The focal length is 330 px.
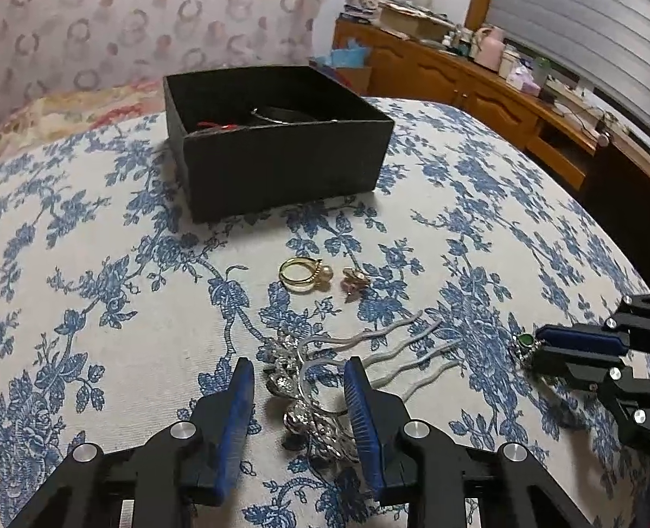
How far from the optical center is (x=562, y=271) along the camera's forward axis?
0.224 meters

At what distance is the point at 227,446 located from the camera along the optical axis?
0.074 m

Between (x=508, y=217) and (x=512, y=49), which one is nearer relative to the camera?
(x=508, y=217)

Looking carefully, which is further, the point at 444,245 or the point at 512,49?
the point at 512,49

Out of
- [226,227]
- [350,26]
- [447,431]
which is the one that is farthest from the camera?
[350,26]

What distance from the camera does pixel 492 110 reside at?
3.903 ft

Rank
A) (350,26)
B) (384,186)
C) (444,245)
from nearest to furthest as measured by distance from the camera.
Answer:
(444,245) → (384,186) → (350,26)

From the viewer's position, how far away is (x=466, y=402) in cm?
13.7

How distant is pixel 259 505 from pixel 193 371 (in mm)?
61

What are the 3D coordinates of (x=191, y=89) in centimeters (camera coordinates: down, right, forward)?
(-14.1, -10.3, 22.6)

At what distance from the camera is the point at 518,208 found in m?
0.271

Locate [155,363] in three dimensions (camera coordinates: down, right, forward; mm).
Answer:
(42, -71, 124)

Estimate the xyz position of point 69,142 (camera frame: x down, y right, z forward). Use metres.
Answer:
(-0.121, -0.238, 0.232)

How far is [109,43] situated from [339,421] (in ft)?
6.926

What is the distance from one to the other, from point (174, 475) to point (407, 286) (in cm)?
14.9

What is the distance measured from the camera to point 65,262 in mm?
147

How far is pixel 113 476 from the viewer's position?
56 mm

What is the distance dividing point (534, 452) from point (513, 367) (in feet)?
0.161

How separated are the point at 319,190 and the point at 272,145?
0.051m

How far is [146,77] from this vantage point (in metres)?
1.550

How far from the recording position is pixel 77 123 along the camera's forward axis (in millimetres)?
820

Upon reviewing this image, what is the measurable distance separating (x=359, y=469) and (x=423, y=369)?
0.186 ft

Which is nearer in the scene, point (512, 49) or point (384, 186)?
point (384, 186)
